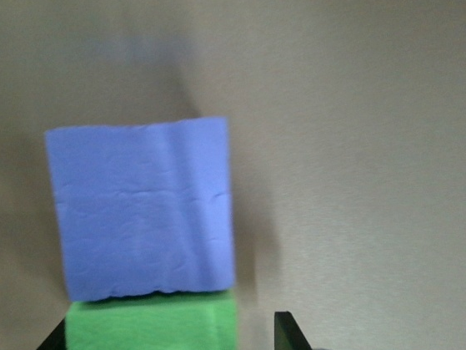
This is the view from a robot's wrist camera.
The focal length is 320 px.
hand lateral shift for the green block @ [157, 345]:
left 5 millimetres
